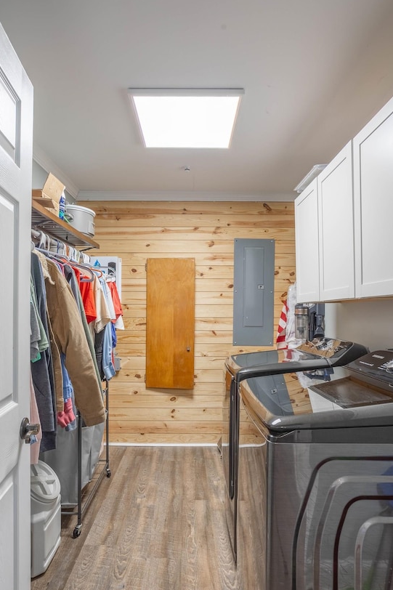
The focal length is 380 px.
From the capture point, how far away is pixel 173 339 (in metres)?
3.59

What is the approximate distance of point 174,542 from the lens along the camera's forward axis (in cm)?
204

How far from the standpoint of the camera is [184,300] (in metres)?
3.61

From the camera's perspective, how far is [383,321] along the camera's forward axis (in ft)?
6.23

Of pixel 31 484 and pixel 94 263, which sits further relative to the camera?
pixel 94 263

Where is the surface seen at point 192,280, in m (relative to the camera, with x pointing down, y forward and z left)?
(-0.13, 3.62, 0.04)

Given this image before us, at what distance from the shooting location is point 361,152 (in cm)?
160

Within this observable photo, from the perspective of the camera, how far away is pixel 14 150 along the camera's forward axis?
1086 millimetres

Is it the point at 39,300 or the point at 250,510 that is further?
the point at 39,300

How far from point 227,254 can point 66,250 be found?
5.67ft

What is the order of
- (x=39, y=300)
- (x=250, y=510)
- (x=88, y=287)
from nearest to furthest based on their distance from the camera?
(x=250, y=510)
(x=39, y=300)
(x=88, y=287)

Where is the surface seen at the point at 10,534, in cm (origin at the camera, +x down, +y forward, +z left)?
(65, 99, 51)

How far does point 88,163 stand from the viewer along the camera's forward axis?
9.74 ft

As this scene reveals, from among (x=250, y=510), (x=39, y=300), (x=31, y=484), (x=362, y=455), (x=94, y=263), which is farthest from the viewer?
(x=94, y=263)

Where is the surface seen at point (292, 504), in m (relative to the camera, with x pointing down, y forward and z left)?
(0.57, 1.01, -0.26)

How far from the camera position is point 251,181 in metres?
3.36

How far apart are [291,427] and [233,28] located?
5.01ft

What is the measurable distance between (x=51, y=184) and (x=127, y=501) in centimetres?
203

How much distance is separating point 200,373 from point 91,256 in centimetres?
153

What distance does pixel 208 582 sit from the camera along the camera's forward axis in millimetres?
1747

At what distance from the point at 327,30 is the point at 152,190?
2.20 m

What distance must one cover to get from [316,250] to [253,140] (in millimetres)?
923
